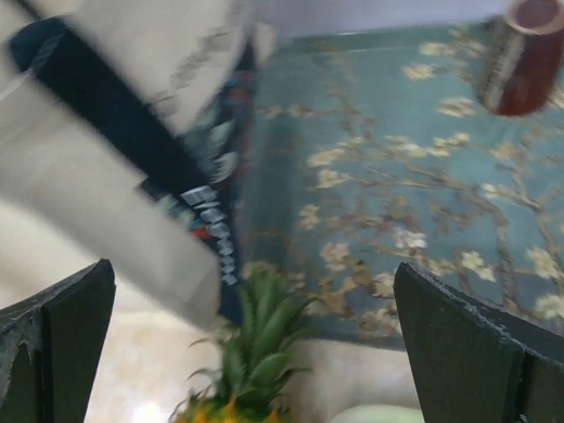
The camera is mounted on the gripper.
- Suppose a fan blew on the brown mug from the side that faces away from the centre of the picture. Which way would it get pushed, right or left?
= left
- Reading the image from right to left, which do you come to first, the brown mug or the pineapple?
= the brown mug
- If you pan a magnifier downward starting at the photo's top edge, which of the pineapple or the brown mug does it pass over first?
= the brown mug
